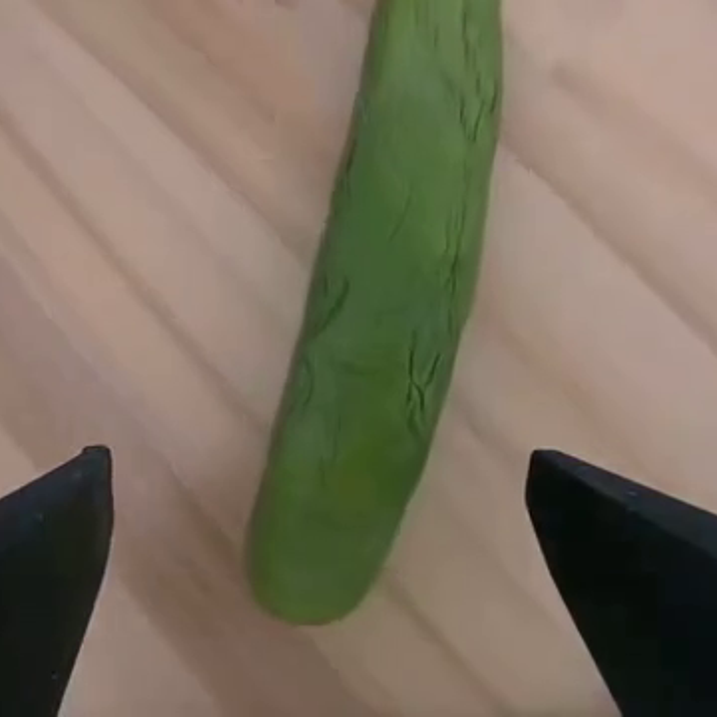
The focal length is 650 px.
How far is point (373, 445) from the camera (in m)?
0.132
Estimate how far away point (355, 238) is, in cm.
13.9
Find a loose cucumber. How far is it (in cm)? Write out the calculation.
Pixel: (385, 317)
Endpoints: (309, 290), (462, 328)
Apparent span = √((462 − 309)² + (328 − 290)²) = 158 px
Real span ≈ 3.4 cm
Distance from the camera = focal length × real span ÷ apparent span = 650 × 3.4 ÷ 158 = 14.0 cm
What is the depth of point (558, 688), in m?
0.148
